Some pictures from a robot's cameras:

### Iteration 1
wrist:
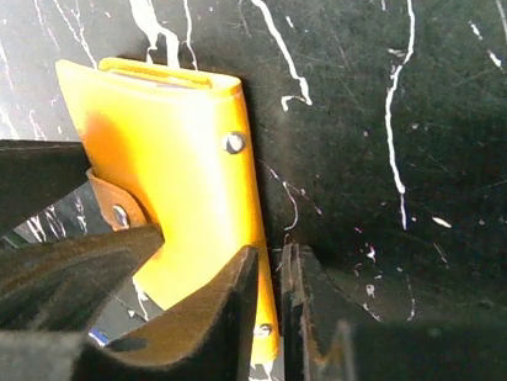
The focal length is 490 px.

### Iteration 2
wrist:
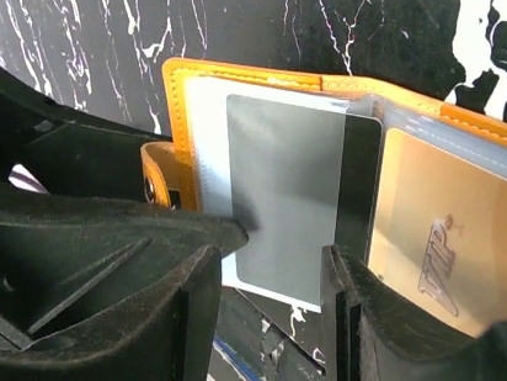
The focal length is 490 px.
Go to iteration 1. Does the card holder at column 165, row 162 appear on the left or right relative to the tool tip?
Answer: Left.
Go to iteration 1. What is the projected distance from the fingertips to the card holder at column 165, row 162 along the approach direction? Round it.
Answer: About 2 centimeters.
